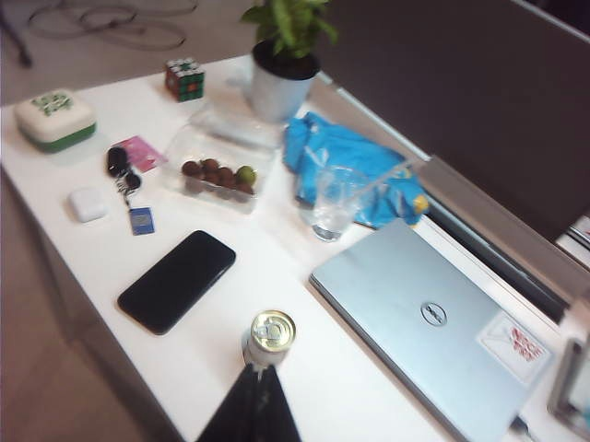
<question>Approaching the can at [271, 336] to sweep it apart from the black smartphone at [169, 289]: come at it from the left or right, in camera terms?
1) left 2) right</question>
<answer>1</answer>
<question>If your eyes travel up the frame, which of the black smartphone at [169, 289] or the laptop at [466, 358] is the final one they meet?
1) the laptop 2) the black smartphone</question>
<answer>2</answer>
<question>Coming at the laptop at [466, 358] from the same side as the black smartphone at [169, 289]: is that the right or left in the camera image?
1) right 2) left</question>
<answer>2</answer>
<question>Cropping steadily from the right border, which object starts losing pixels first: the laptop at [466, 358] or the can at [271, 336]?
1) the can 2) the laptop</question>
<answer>2</answer>
